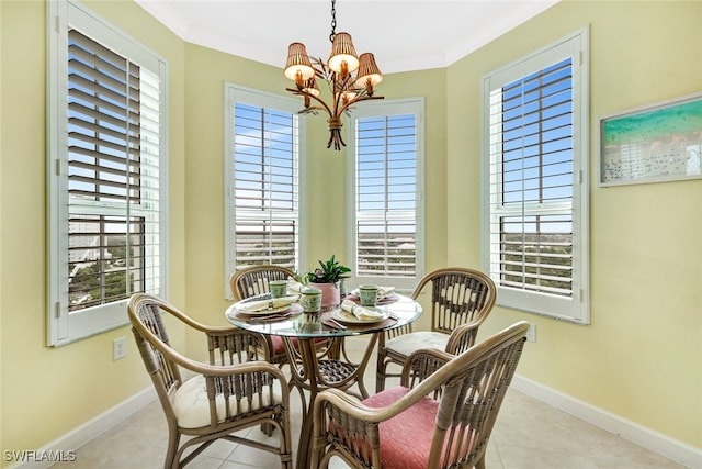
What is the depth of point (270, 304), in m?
1.785
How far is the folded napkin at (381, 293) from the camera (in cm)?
214.8
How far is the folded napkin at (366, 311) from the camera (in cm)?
160.7
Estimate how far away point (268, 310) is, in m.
1.733
